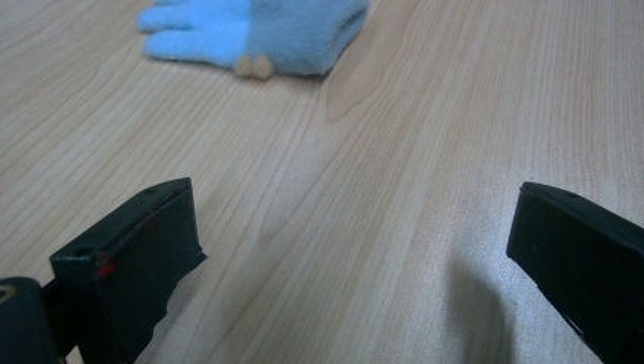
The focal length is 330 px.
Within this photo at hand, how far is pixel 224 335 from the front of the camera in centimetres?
10.0

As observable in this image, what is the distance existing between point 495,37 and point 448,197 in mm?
103

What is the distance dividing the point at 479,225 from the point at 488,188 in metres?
0.016

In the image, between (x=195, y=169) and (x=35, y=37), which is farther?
(x=35, y=37)

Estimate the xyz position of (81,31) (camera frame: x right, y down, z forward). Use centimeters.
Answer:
(-14.4, -9.1, 19.5)

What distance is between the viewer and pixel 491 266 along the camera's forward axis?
0.106m

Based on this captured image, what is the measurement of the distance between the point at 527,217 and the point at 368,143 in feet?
0.225

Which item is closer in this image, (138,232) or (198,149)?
(138,232)

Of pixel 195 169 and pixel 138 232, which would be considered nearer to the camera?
pixel 138 232

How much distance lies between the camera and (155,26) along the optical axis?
0.605 ft

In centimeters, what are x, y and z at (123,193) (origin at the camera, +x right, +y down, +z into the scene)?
(-7.9, 0.4, 13.0)

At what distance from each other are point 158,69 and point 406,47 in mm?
129

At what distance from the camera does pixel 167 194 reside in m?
0.079

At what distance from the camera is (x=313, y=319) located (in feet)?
0.331

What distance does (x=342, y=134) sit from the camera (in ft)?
0.458

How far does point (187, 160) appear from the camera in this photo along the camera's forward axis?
0.450 ft

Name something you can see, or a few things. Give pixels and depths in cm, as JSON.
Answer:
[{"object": "mid-desk glove", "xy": [258, 35], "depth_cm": 15.9}]

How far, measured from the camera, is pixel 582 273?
67mm
